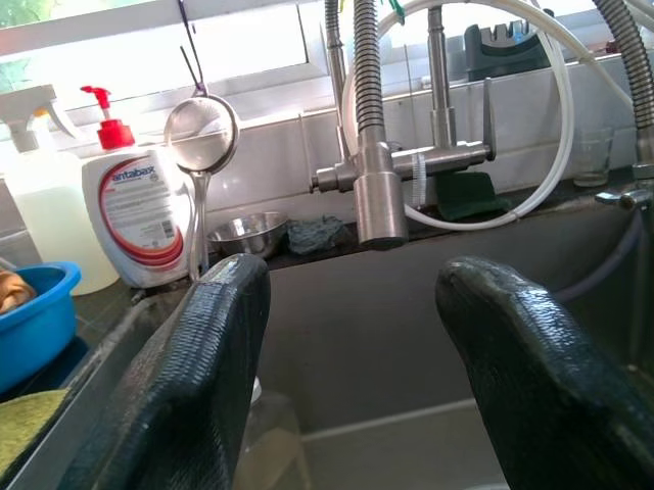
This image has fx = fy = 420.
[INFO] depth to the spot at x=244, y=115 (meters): 0.448
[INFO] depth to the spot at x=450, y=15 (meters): 0.377
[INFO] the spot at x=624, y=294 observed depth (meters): 0.436
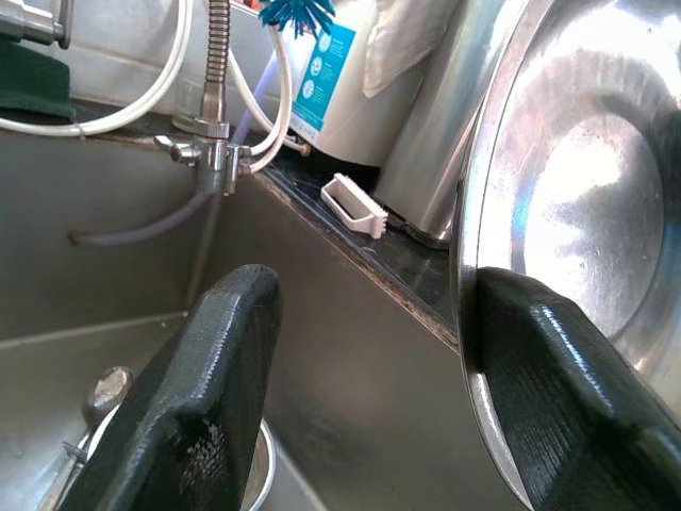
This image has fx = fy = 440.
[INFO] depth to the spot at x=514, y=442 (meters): 0.077
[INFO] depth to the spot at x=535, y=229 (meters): 0.138
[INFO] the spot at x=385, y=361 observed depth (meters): 0.328
